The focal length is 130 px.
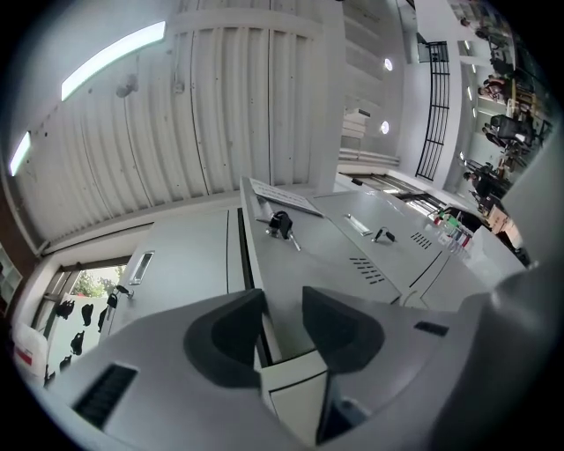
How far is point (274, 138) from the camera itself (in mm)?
1250

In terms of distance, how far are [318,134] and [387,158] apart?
5.291m

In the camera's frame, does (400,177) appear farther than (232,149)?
Yes

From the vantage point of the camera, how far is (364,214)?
14.91 inches

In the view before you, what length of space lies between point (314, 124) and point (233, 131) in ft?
2.773

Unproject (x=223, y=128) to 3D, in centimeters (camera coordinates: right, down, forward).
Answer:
(-55.8, -92.1, 103.6)

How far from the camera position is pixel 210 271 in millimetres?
227

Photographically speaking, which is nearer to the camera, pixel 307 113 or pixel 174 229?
pixel 174 229

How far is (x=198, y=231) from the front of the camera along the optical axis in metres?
0.329

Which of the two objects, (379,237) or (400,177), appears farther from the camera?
(400,177)

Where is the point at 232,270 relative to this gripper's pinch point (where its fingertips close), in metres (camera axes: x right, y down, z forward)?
(-0.101, 0.031, 0.122)

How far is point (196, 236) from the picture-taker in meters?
0.310

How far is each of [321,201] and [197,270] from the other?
42.2 cm

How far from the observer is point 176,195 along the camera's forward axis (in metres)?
1.221

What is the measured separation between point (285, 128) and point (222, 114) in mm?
635

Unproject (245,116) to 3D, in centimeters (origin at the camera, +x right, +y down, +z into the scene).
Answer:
(-35.3, -103.8, 104.0)

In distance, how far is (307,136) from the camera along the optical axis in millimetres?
1324

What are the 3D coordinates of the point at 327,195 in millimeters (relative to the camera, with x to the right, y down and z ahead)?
(181, -118, 515)

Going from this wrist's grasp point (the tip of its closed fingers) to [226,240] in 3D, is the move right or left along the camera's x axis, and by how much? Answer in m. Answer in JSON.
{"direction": "left", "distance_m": 0.141}

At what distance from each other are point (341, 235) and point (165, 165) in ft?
5.335

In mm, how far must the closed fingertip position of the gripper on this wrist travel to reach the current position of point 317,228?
163

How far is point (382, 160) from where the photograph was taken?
4266 mm

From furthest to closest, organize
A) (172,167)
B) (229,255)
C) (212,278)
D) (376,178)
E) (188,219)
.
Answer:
(376,178), (172,167), (188,219), (229,255), (212,278)

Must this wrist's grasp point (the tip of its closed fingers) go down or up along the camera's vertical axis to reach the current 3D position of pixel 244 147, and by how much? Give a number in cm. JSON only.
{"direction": "up", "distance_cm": 84.1}

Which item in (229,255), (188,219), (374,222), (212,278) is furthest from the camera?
(188,219)

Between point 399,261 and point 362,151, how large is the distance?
17.425ft

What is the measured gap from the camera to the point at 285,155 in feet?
4.559
